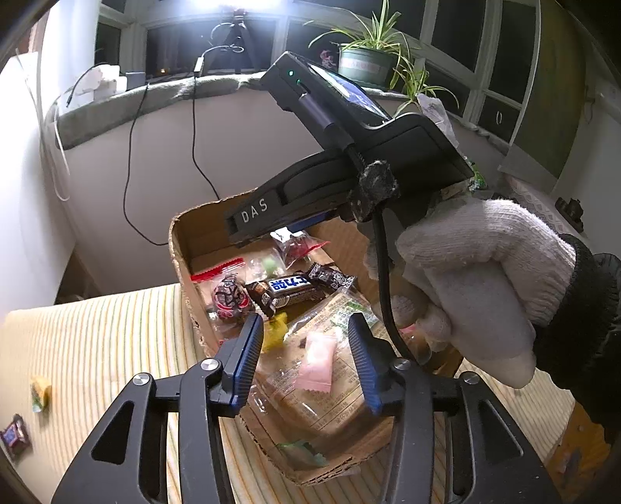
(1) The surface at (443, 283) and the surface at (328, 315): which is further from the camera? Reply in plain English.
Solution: Ranking the surface at (443, 283) and the surface at (328, 315) by depth, the farther comes out as the surface at (328, 315).
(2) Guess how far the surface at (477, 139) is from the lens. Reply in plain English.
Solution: The camera sees the surface at (477, 139) at a depth of 623 millimetres.
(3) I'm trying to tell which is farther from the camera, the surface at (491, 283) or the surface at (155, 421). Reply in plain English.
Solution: When the surface at (491, 283) and the surface at (155, 421) are compared by camera distance, the farther is the surface at (491, 283).
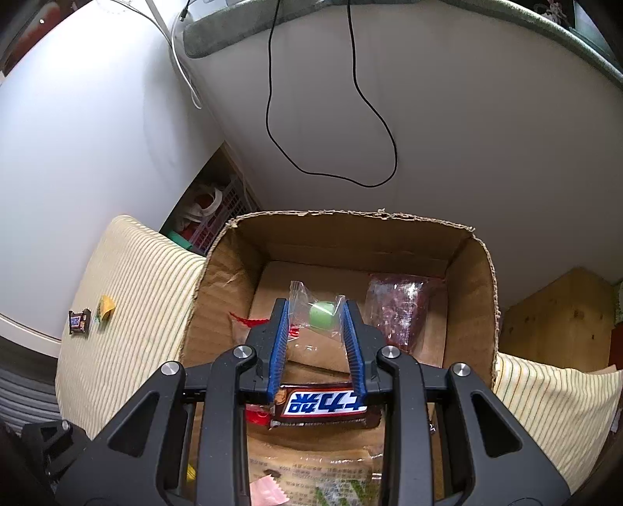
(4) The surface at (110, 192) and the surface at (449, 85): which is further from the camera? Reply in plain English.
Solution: Ranking the surface at (110, 192) and the surface at (449, 85) by depth, the farther comes out as the surface at (110, 192).
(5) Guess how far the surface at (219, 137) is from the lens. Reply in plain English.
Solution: The camera sees the surface at (219, 137) at a depth of 535 millimetres.
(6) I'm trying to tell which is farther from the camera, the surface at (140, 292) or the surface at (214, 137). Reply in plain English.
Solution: When the surface at (140, 292) and the surface at (214, 137) are compared by camera distance, the farther is the surface at (214, 137).
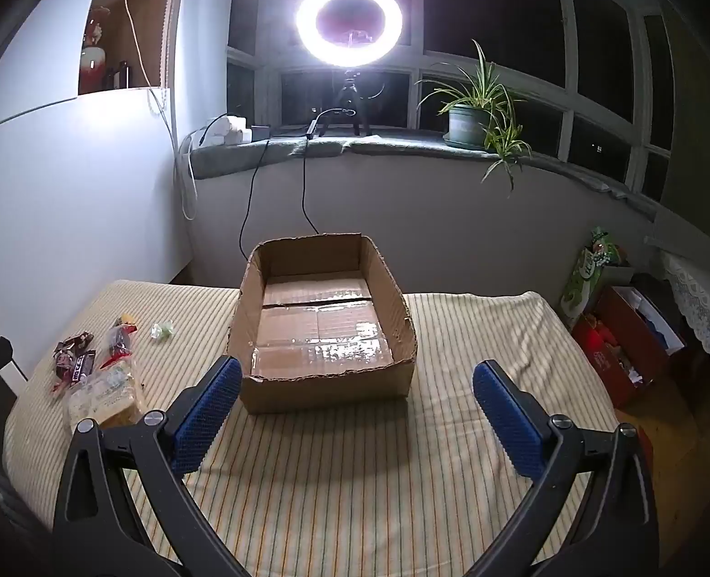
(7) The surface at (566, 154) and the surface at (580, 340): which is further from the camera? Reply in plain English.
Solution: Ranking the surface at (566, 154) and the surface at (580, 340) by depth, the farther comes out as the surface at (566, 154).
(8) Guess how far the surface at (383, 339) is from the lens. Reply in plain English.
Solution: The camera sees the surface at (383, 339) at a depth of 329 millimetres.
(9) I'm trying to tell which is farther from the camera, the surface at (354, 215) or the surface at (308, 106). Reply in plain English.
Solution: When the surface at (354, 215) and the surface at (308, 106) are compared by camera distance, the farther is the surface at (308, 106).
